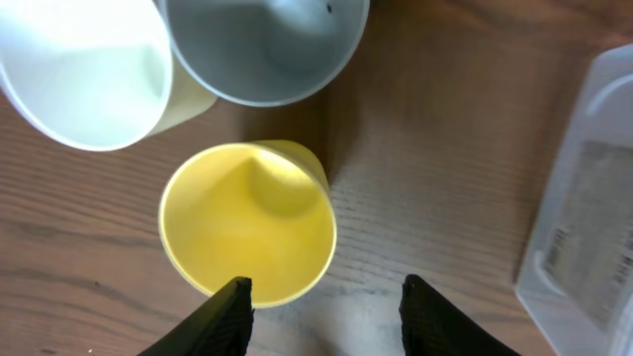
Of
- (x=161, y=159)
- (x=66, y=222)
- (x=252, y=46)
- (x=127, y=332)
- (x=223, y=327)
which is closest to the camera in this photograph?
(x=223, y=327)

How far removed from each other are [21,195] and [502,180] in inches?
13.61

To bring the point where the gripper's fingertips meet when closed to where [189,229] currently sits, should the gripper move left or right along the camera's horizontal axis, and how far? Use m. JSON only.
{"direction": "left", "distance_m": 0.063}

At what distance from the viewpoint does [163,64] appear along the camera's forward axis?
205 millimetres

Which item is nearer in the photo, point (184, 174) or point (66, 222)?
point (184, 174)

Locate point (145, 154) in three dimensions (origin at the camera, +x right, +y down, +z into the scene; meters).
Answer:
(-0.121, -0.017, 0.223)

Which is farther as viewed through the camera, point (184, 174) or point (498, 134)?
point (498, 134)

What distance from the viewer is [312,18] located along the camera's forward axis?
19.2cm

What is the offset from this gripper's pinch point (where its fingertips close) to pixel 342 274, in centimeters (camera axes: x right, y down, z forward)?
(1.8, 3.5, 13.6)

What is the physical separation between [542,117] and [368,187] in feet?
0.372

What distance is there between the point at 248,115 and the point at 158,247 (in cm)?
12.3

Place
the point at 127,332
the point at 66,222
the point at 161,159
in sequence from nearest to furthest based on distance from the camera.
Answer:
the point at 161,159 < the point at 66,222 < the point at 127,332

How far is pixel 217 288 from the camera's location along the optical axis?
14.4cm

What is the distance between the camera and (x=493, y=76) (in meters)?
0.191

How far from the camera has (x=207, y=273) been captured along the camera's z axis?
0.490 feet

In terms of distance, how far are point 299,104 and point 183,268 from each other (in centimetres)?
11.8

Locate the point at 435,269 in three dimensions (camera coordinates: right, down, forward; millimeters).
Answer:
(81, 64, 224)

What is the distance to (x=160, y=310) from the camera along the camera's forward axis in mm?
254

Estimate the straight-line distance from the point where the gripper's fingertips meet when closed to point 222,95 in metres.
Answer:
0.080

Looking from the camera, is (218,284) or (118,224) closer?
(218,284)

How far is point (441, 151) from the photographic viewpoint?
0.204 metres

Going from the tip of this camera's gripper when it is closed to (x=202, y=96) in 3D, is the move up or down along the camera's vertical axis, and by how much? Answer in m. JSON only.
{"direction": "up", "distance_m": 0.077}

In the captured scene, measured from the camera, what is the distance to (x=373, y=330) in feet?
0.789

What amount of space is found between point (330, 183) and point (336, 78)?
0.067 metres

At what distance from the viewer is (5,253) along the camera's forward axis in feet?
0.838

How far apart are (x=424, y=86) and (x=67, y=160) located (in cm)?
25.3

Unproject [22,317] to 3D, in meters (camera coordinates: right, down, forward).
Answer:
(-0.251, 0.118, 0.270)
